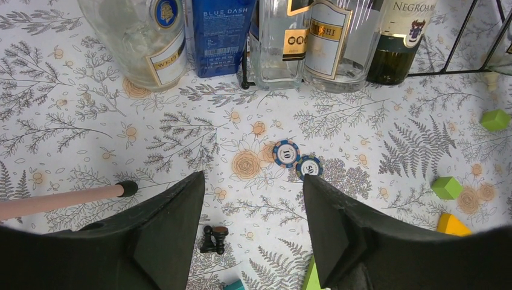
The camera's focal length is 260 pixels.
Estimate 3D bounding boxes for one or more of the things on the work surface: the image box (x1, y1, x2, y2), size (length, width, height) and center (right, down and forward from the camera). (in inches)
1. black chess piece: [211, 227, 229, 255]; [1.3, 0.7, 0.7]; [-1.8, 4.7, 12.8] in
2. green block: [431, 176, 463, 199]; [1.2, 1.1, 1.0]; [11.5, 2.6, 15.6] in

